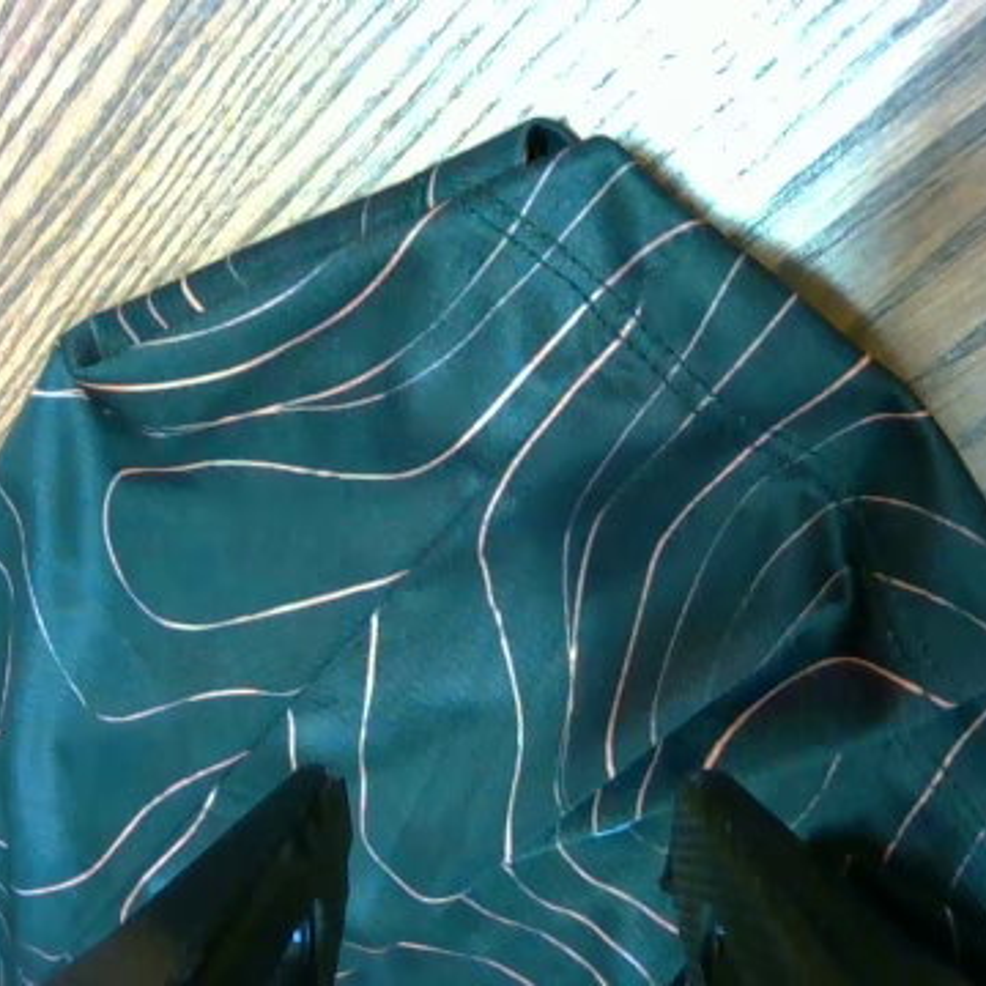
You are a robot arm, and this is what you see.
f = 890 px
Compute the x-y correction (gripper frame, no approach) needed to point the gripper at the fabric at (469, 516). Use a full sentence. The end effector points straight at the fabric at (469, 516) after shifting 0.7 cm to the left and 0.5 cm up.
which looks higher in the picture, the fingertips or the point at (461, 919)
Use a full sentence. In the picture, the fingertips appear higher than the point at (461, 919).
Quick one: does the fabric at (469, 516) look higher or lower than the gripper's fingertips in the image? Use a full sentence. The fabric at (469, 516) is higher in the image.
